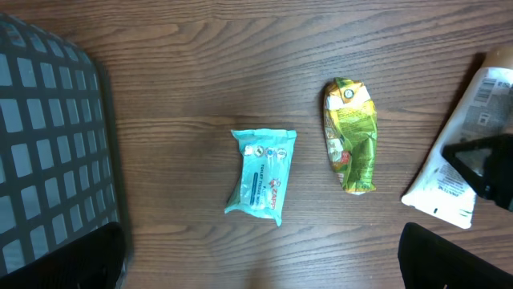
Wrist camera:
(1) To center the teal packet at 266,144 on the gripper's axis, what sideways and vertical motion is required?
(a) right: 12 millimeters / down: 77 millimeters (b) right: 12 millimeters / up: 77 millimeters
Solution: a
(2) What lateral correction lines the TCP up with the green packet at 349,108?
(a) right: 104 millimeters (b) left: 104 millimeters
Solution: a
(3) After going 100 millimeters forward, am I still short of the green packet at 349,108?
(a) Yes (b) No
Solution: a
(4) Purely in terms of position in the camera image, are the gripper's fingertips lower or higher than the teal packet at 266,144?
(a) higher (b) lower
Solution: b
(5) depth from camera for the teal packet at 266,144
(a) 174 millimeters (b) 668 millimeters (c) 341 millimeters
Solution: c
